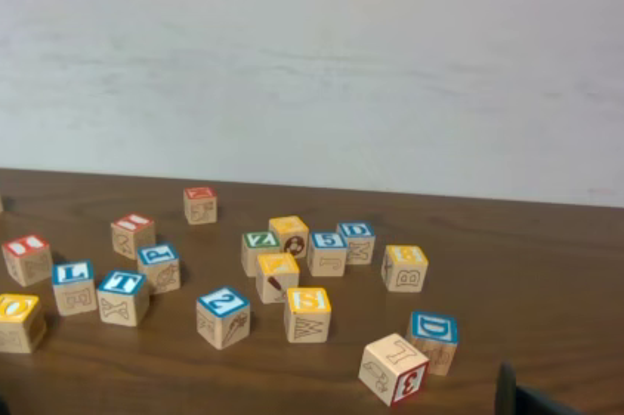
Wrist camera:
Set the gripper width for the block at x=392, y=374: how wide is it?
4.3 cm.
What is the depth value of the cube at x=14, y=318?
32.6 cm.
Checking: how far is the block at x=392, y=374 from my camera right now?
29.4 cm.
